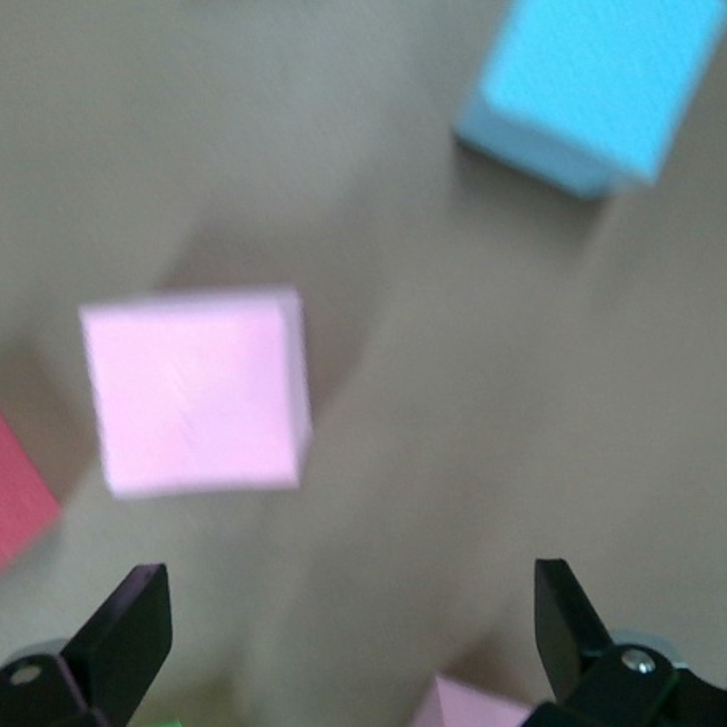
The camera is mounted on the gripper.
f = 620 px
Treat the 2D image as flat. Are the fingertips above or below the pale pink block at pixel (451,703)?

Above

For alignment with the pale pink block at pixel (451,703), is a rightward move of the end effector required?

Yes

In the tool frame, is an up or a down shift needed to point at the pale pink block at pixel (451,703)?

Down

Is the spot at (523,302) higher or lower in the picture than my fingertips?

Higher

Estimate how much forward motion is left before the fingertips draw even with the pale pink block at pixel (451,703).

10.1 cm

